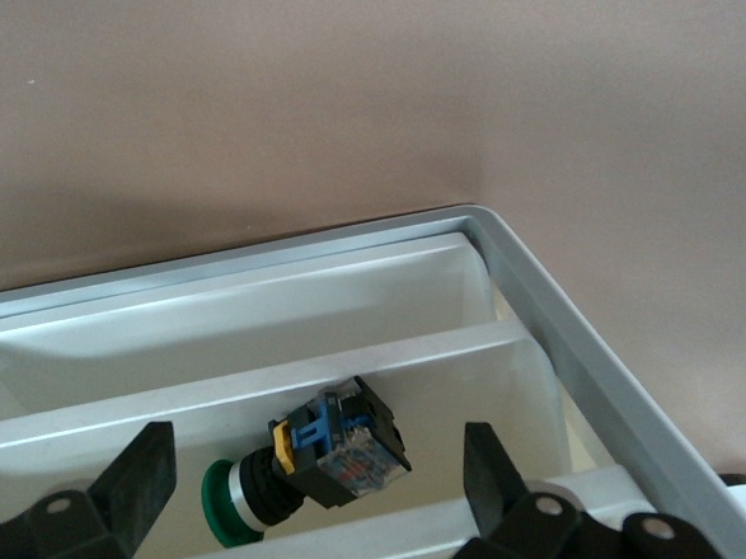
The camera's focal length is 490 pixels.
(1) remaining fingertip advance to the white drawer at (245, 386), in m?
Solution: It's 0.024 meters.
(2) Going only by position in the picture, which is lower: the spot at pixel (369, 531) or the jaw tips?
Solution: The spot at pixel (369, 531) is lower in the picture.
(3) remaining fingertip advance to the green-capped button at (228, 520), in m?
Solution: It's 0.024 meters.
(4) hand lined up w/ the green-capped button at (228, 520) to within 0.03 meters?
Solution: No
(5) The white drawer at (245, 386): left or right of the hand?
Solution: Left, I think.
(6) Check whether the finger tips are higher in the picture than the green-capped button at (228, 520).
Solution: Yes.
